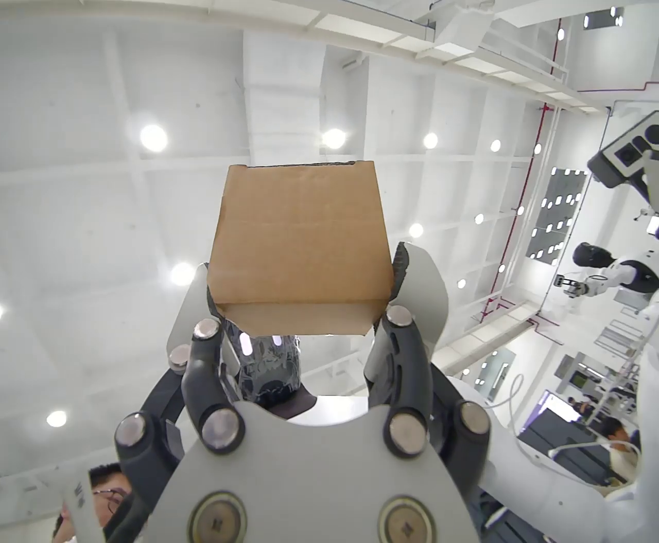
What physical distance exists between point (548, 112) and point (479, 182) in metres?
2.654

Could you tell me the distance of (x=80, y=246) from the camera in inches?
124.93

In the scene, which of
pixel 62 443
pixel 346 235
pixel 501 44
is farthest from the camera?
pixel 501 44

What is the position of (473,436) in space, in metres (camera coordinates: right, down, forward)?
(0.042, 0.048, 0.064)

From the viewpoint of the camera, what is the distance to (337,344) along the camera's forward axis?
4.234 metres

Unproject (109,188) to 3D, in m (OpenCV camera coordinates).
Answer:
(-2.759, -0.970, 3.183)

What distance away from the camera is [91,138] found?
2964mm

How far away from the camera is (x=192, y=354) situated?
0.267 feet

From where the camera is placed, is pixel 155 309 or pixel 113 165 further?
pixel 155 309

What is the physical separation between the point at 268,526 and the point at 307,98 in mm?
4509

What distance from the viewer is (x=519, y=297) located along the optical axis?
566.8 cm

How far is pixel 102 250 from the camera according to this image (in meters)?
3.302

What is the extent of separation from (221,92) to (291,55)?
1118 mm

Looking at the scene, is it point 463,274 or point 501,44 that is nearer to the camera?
point 501,44

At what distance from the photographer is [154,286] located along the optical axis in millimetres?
3659

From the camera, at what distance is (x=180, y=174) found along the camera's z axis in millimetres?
3528

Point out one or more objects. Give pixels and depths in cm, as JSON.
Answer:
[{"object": "carton", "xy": [299, 241], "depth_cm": 10.9}]

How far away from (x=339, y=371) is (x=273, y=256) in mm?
4697
